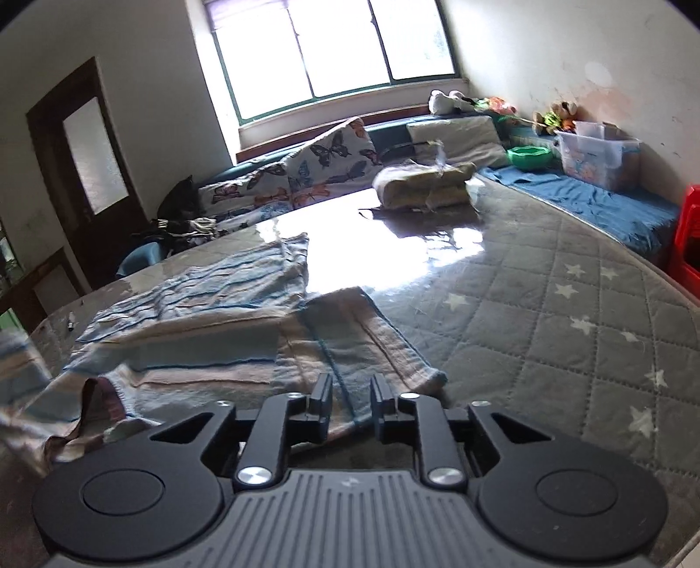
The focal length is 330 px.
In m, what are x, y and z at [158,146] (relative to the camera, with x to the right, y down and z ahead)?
(-1.336, -1.092, 1.784)

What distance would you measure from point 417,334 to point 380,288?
0.269ft

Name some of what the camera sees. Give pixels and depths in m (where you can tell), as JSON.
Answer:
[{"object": "garment", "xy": [245, 332], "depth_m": 0.267}, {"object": "window", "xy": [332, 48]}]

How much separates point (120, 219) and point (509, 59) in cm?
326.6

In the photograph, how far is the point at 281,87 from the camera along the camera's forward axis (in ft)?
7.674

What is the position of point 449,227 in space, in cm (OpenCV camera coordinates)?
(12.8, -9.7, 39.8)

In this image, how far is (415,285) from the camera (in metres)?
0.305

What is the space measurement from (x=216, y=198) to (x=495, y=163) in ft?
5.647

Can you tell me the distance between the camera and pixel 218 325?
279 millimetres

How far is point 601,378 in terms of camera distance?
0.160m

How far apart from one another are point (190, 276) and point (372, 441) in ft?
1.397

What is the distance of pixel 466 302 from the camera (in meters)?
0.265

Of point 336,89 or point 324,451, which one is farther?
point 336,89

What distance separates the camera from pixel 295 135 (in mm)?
2172

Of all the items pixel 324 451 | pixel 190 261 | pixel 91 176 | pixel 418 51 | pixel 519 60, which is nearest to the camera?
pixel 324 451

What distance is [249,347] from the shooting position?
0.851ft

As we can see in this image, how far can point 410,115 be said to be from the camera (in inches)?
86.32

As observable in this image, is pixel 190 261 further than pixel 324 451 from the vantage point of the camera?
Yes
